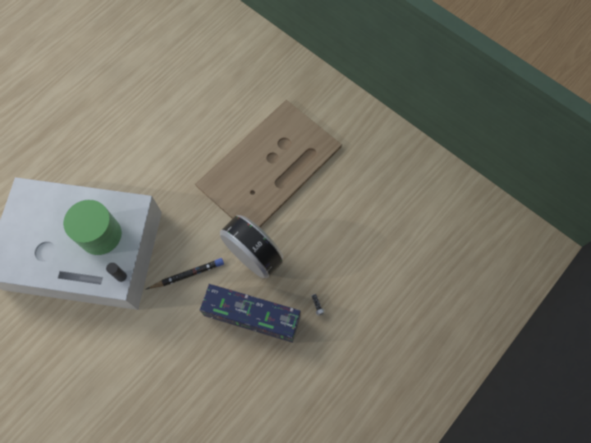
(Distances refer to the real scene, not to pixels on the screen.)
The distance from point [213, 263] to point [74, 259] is 17 centimetres.
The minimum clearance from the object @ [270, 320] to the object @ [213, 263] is 3 centimetres.
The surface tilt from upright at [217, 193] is 90°.
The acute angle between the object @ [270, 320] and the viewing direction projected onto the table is 73°.
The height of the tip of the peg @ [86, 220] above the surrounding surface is 5 centimetres.
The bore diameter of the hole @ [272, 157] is 2 centimetres.
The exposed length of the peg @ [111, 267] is 4 centimetres.
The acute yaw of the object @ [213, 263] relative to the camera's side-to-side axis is 21°.
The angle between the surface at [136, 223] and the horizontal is 0°.
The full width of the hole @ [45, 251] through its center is 3 centimetres.
